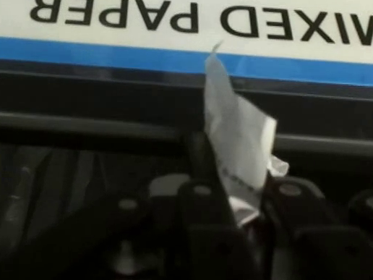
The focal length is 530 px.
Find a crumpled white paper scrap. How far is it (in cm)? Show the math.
Position in the image: (242, 134)
Edges: (209, 143), (276, 122)
Size in the image = √((276 - 209)² + (143 - 122)²) = 70 px
Physical size ≈ 2.1 cm
Distance = focal length × physical size / size in the image = 530 × 2.1 / 70 = 15.9 cm
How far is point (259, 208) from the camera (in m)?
0.137
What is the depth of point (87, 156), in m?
0.594
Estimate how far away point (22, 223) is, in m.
0.535
